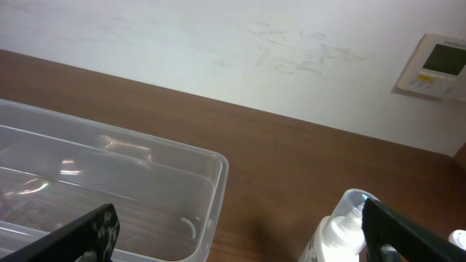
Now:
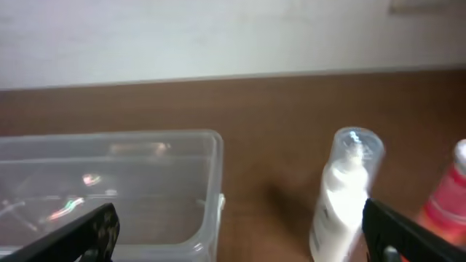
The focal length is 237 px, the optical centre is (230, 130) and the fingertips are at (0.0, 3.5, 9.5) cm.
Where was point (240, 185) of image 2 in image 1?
[228, 213]
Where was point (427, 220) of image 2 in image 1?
out of view
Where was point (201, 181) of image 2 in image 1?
[193, 201]
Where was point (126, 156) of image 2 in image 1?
[116, 152]
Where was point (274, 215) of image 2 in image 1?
[255, 253]
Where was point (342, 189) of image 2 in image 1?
[338, 246]
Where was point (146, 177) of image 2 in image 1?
[131, 179]
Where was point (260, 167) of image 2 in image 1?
[250, 201]
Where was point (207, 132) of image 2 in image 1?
[214, 154]
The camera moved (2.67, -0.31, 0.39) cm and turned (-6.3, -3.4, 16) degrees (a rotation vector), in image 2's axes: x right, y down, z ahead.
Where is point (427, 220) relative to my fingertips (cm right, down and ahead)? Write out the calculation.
In image 1: out of view, so can't triangulate
Depth ~ 18.8 cm
Right of the camera ~ 15.8 cm
Down from the camera ~ 7.2 cm
Offset = (right, down, depth) - fingertips = (15.8, 7.2, 18.8) - (0.0, 3.5, 9.5) = (15.8, 3.7, 9.3) cm
Would closing now pinch that exact spot? no
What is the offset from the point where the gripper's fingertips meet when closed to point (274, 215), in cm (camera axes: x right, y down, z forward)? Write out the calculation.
In image 1: (255, 253)
Lens distortion: small
Corrected for the turn = (255, 253) rotated by (6.3, 3.4, -16) degrees = (296, 210)
Disparity in x = 296 - 274 = 22 px
Pixels from centre = 296 - 230 = 66 px
Depth = (focal length * move right - pixels from centre * move ahead) / disparity = (237 * 2.67 - 66 * 0.39) / 22 = (632.79 - 25.74) / 22 = 607.05 / 22 = 27.6 cm
Right of the camera = (x - centre x) * depth / focal length = (274 - 230) * 27.6 / 237 = 5.1 cm
Down from the camera = (y - centre y) * depth / focal length = (215 - 130) * 27.6 / 237 = 9.9 cm
Offset = (right, down, depth) - fingertips = (5.1, 9.9, 27.6) - (0.0, 3.5, 9.5) = (5.1, 6.4, 18.1) cm
Would closing now pinch that exact spot? no
